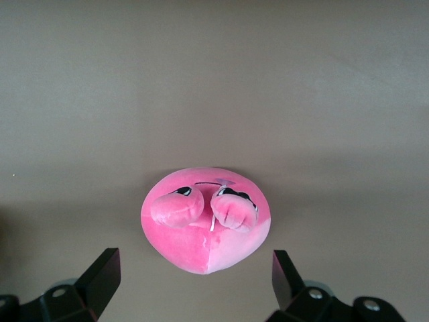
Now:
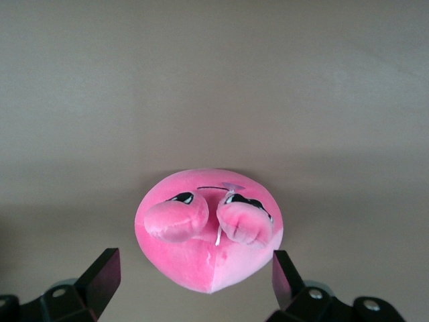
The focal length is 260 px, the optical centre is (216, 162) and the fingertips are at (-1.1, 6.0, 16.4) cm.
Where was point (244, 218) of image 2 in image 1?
[232, 206]
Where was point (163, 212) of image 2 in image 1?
[167, 202]
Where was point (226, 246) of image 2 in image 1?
[219, 232]
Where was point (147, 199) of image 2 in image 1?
[152, 194]
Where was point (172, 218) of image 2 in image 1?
[173, 207]
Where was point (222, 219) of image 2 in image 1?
[215, 208]
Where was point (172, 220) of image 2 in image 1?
[174, 208]
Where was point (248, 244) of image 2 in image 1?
[236, 228]
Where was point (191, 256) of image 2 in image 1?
[190, 241]
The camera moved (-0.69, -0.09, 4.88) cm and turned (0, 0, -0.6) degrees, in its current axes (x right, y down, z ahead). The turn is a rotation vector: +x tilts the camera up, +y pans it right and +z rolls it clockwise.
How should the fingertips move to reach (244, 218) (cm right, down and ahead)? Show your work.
Same point in image 1: (232, 206)
Lens distortion: small
With the camera's turn undone = (232, 206) rotated by (0, 0, 0.6) degrees = (232, 206)
Shift in x = 232 - 244 = -12 px
Pixels from centre = 232 - 216 = 16 px
Depth = (focal length × move right - pixels from centre × move ahead) / shift = (260 × (-0.69) - 16 × 4.88) / (-12) = (-179.4 - 78.08) / (-12) = -257.48 / (-12) = 21.5 cm
Right of the camera = (x - centre x) × depth / focal length = (244 - 216) × 21.5 / 260 = 2.3 cm
Down from the camera = (y - centre y) × depth / focal length = (218 - 162) × 21.5 / 260 = 4.6 cm
Offset = (right, down, depth) - fingertips = (2.3, 4.6, 21.5) - (-1.1, 6.0, 16.4) = (3.4, -1.4, 5.1) cm
Between the fingers? no
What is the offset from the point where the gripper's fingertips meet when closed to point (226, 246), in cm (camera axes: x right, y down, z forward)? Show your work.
Same point in image 1: (219, 232)
Lens distortion: small
With the camera's turn undone = (219, 232) rotated by (0, 0, 0.6) degrees = (218, 232)
Shift in y = 232 - 246 = -14 px
Pixels from centre = 232 - 162 = 70 px
Depth = (focal length × move down - pixels from centre × move ahead) / shift = (260 × (-0.09) - 70 × 4.88) / (-14) = (-23.4 - 341.6) / (-14) = -365 / (-14) = 26.1 cm
Right of the camera = (x - centre x) × depth / focal length = (226 - 216) × 26.1 / 260 = 1.0 cm
Down from the camera = (y - centre y) × depth / focal length = (246 - 162) × 26.1 / 260 = 8.4 cm
Offset = (right, down, depth) - fingertips = (1.0, 8.4, 26.1) - (-1.1, 6.0, 16.4) = (2.1, 2.4, 9.7) cm
Between the fingers? no
